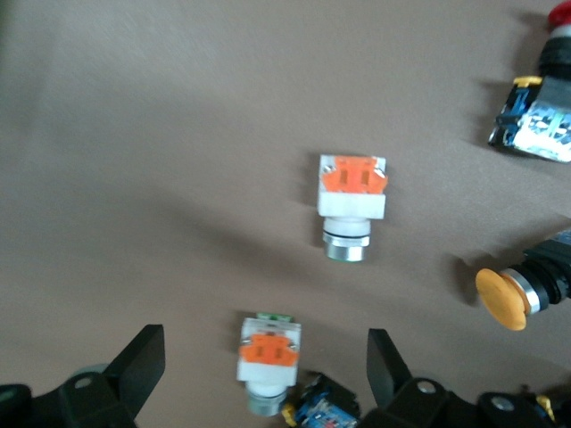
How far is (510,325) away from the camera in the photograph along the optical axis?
20.0cm

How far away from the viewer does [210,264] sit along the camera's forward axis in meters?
0.235

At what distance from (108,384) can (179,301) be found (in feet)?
0.458

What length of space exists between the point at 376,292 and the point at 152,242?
156 millimetres

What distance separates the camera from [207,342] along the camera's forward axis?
0.248 meters

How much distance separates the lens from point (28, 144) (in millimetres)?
224

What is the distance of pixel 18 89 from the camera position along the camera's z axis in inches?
8.53

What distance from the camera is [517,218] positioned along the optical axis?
8.65 inches

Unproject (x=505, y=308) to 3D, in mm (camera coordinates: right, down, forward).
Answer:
(126, 52, 198)

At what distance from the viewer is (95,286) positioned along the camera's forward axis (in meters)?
0.242

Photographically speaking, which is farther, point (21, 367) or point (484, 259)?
point (21, 367)

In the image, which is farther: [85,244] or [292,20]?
[85,244]

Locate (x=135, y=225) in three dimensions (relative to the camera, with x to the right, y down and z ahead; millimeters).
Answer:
(-103, 5, 232)

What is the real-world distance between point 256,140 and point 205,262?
89mm

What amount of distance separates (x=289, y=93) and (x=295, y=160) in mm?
40

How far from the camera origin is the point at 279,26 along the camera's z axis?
202 mm

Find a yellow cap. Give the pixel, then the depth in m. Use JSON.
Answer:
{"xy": [501, 300], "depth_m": 0.199}

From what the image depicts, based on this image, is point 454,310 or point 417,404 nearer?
point 417,404
